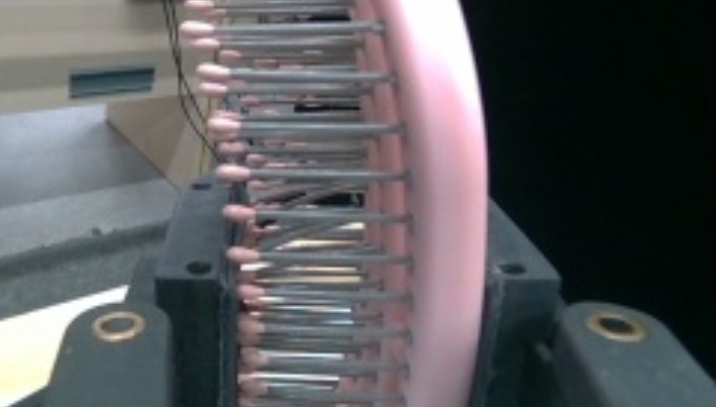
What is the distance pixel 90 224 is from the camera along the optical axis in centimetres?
155.6

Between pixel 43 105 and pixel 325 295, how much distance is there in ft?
4.83

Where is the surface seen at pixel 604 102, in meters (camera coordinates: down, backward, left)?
(-0.190, -1.280, -0.452)

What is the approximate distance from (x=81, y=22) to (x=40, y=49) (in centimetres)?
10.7

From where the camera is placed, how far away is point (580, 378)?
7.4 cm

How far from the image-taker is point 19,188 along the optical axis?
1610 mm

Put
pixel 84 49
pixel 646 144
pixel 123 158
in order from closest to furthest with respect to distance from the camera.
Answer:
pixel 646 144 → pixel 84 49 → pixel 123 158

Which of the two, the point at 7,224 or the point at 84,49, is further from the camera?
the point at 7,224

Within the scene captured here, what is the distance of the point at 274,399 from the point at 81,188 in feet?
5.76

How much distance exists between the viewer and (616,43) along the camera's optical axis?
48.70 inches

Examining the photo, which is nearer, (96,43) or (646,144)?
(646,144)

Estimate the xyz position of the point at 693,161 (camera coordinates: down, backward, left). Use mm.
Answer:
(-71, -1175, -556)

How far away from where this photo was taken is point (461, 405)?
85mm

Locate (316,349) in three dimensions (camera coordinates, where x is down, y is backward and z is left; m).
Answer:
(0.021, -0.094, 0.006)

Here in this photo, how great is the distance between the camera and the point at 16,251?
1.40 m

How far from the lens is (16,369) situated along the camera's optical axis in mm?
408

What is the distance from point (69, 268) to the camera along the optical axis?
1415 mm

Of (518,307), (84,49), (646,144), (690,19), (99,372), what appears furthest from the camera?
(84,49)

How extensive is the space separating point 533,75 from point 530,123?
0.10m

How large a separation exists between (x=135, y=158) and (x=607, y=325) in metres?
1.95

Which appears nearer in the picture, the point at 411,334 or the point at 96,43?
the point at 411,334

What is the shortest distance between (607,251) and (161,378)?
1377 mm

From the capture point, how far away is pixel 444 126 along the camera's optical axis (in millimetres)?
76
